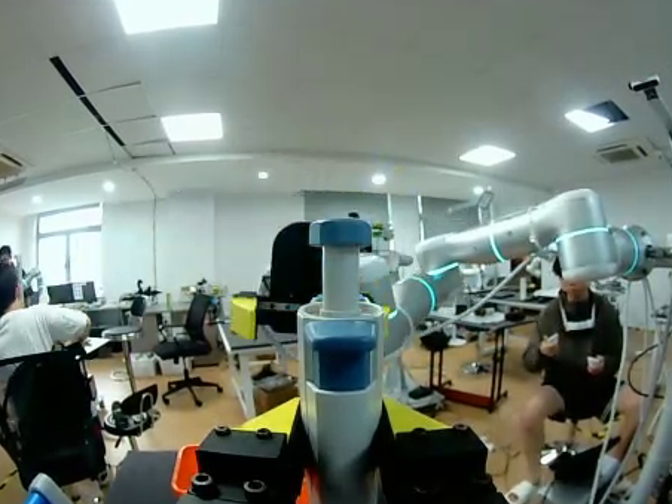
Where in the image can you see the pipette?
[339,463]

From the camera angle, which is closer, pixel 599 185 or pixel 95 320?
pixel 95 320

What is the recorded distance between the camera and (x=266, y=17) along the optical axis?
146.6 cm

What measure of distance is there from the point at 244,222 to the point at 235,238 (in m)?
0.317

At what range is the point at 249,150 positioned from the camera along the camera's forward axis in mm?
3702

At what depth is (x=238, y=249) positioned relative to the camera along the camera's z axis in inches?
200.64

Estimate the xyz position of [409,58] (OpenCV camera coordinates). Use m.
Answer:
(0.532, -1.447, 1.980)

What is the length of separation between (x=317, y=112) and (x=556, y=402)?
2.982 metres

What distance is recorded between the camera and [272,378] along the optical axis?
2.329 metres

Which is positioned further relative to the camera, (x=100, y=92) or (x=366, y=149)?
(x=366, y=149)

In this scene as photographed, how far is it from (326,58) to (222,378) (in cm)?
317.9

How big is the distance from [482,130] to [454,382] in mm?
2800

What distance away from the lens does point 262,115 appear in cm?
281.6

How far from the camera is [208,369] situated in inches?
131.39

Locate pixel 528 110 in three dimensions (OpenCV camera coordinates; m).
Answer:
(1.925, -1.488, 2.542)

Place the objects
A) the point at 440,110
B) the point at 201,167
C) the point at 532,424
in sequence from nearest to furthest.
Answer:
1. the point at 532,424
2. the point at 440,110
3. the point at 201,167

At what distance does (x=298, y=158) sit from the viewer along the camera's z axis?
3886mm

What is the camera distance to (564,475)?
2.372ft
